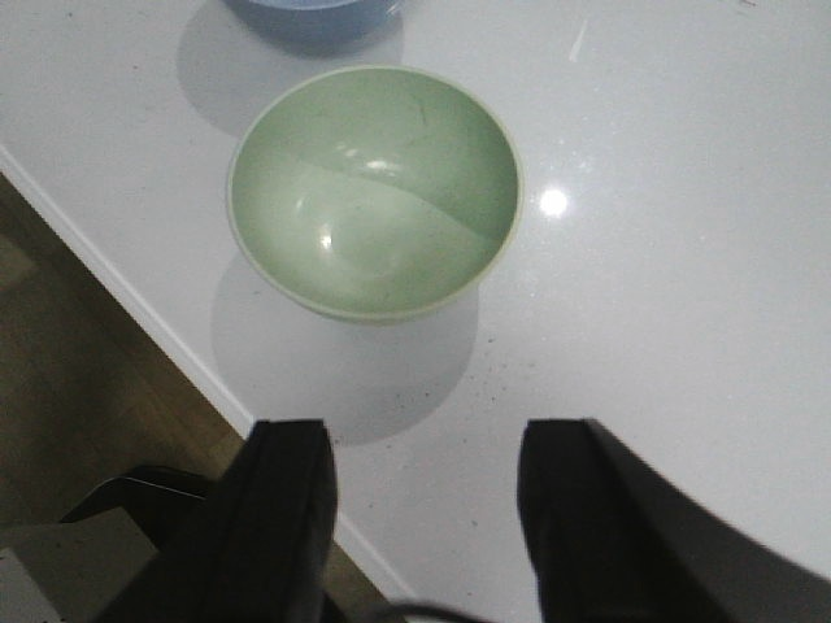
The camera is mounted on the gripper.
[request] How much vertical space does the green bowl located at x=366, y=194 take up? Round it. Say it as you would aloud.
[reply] Six centimetres.
